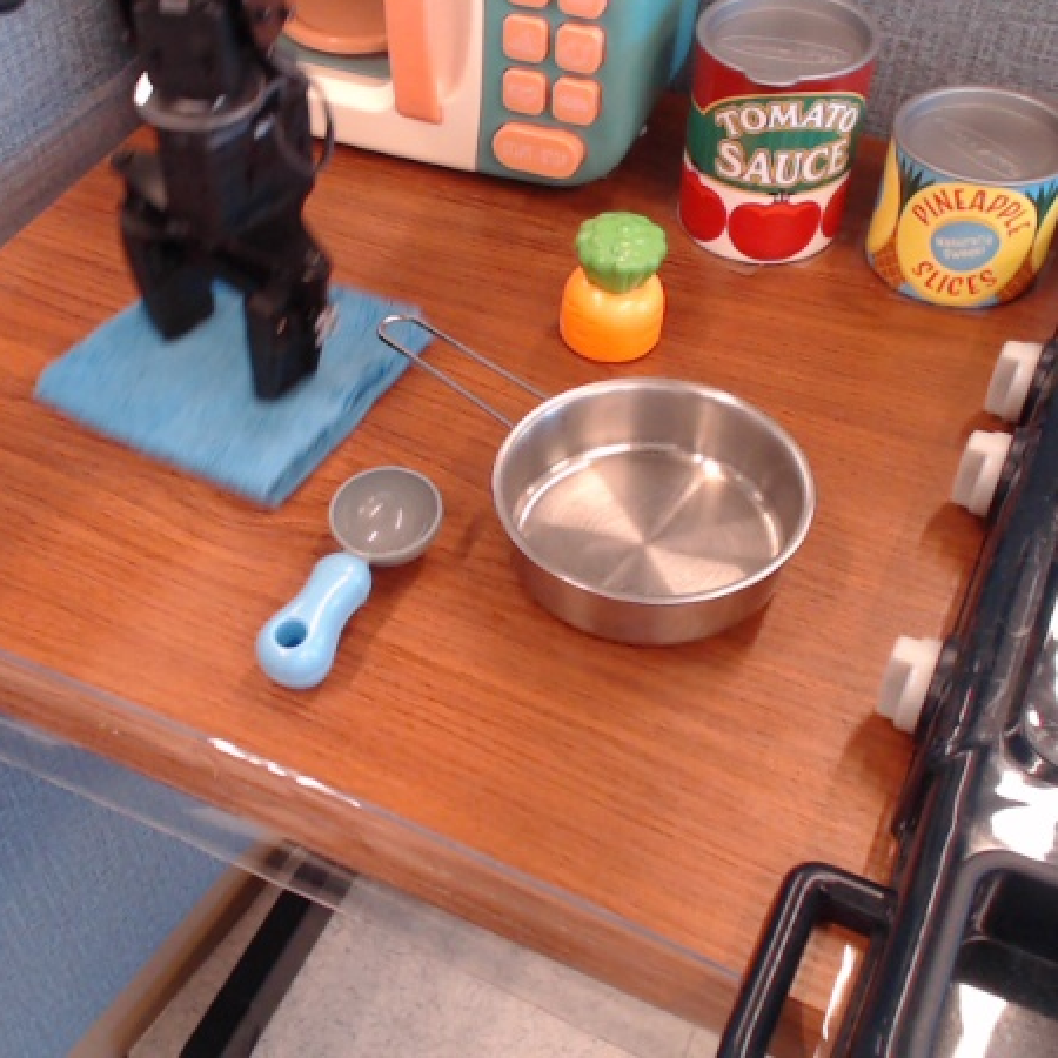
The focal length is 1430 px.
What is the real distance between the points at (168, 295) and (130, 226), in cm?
3.2
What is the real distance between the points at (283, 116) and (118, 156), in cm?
7.4
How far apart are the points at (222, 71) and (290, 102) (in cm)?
3.5
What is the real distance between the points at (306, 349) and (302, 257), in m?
0.053
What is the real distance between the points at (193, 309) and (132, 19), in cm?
12.6
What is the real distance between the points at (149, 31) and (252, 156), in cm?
5.3
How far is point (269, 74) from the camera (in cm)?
46.4
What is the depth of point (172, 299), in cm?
53.1
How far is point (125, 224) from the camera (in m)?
0.507
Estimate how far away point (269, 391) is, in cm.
50.1
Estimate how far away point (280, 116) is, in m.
0.469
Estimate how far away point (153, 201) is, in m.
0.507
